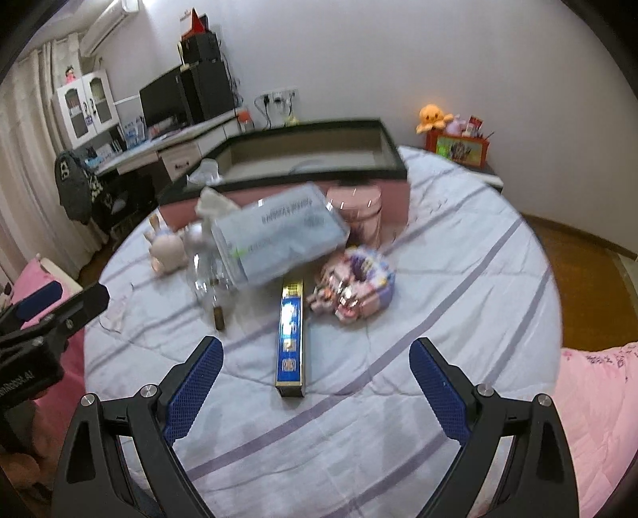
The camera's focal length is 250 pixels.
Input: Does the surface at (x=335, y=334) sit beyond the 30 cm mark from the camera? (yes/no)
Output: No.
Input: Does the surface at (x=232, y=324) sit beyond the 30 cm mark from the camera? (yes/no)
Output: No.
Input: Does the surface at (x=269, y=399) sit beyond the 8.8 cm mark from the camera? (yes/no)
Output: Yes.
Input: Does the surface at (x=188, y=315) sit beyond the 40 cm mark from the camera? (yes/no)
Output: No.
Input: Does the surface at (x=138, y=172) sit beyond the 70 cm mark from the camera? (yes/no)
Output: Yes.
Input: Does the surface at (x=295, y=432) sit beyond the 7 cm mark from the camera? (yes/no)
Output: Yes.
